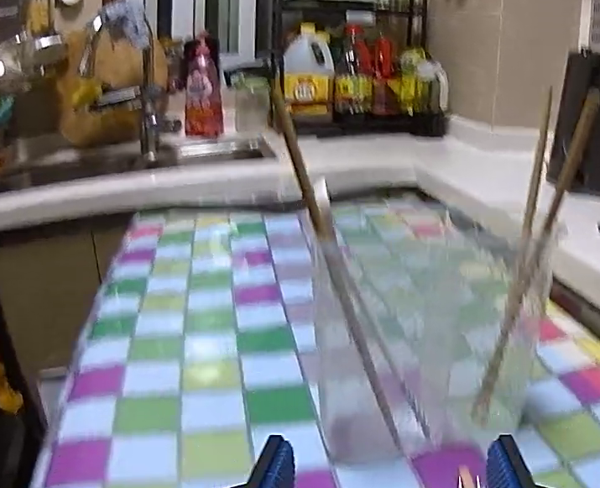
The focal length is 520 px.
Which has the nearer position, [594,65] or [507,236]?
[507,236]

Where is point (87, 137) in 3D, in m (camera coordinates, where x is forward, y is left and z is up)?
(1.253, 0.558, 0.287)

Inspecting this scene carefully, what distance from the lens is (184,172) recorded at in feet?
3.04

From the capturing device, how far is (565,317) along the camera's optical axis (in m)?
0.47

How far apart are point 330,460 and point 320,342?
8.9 centimetres

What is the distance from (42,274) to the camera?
85.4cm

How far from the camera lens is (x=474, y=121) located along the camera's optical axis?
3.658 feet

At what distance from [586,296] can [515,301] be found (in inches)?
9.99

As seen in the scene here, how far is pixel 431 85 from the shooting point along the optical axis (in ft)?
3.90

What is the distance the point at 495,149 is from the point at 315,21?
592 millimetres

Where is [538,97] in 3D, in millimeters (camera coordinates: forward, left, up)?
(1030, -511, 343)

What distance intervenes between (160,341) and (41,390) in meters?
0.63

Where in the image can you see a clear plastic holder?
(435,342)

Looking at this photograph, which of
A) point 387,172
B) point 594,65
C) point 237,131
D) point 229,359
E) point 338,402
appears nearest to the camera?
point 338,402

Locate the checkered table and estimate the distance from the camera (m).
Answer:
(191, 359), 0.430 m

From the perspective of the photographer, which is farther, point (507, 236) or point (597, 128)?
point (597, 128)

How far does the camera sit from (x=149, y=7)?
4.489 ft

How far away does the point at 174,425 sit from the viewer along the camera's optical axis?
0.35 meters

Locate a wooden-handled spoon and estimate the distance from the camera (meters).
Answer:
(309, 191), 0.265 meters

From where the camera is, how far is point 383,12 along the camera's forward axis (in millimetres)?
1280
